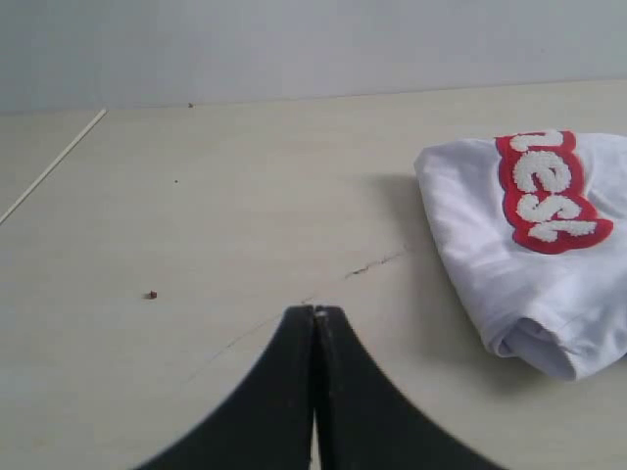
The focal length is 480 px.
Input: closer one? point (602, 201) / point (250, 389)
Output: point (250, 389)
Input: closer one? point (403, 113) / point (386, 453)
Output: point (386, 453)
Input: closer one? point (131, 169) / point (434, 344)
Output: point (434, 344)
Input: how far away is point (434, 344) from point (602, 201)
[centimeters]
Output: 20.1
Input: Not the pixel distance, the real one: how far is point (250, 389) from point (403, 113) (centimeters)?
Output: 57.1
